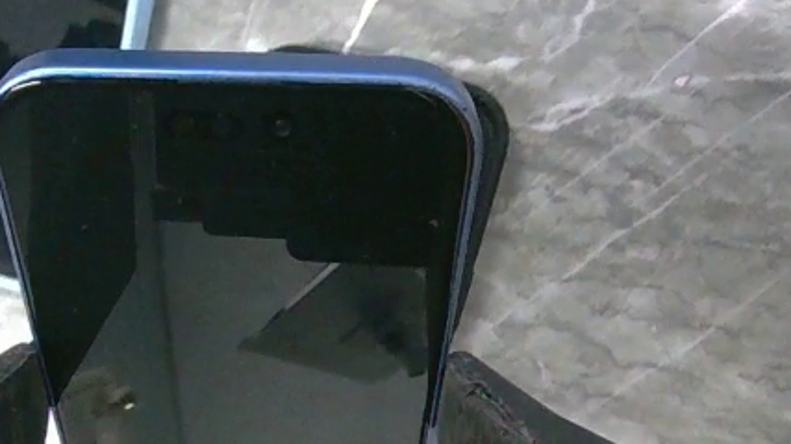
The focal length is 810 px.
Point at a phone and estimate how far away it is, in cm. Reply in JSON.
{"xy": [228, 234], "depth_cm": 12.5}
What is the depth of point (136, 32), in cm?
23.9
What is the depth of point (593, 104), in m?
0.217
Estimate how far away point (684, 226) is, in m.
0.213
